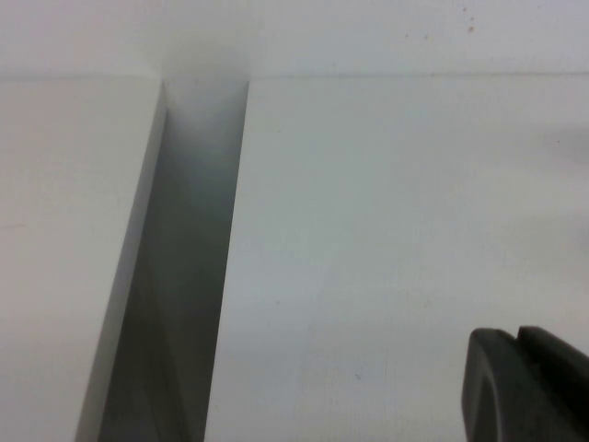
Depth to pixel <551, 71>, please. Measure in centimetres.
57.2
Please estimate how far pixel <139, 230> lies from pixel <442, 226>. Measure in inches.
8.7
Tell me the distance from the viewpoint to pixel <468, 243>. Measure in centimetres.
37.5
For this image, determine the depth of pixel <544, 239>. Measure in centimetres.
37.8
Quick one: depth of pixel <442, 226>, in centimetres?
39.0
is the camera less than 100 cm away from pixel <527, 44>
Yes.
